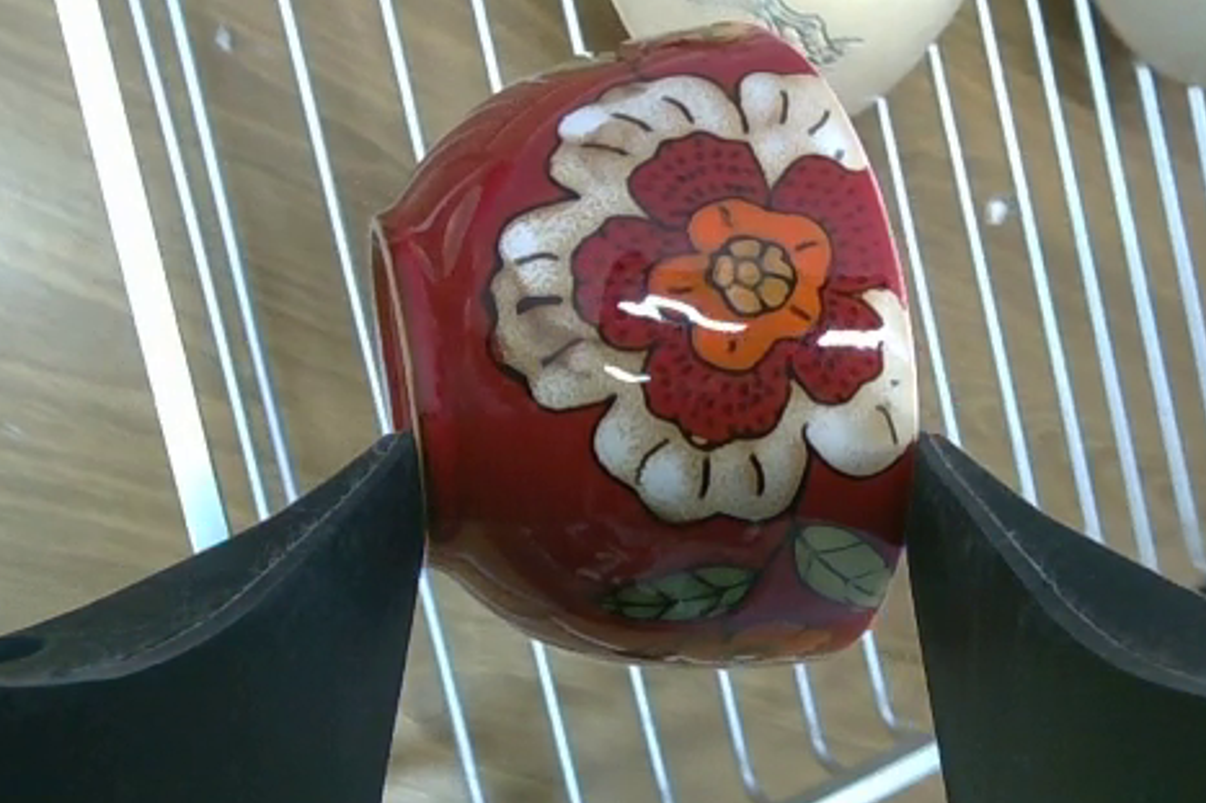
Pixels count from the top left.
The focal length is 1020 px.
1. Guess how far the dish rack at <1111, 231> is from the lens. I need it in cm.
I'd estimate 41.0 centimetres.
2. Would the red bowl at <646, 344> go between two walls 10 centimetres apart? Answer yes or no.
Yes
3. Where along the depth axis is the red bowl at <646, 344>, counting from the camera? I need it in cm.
13.2 centimetres, roughly.
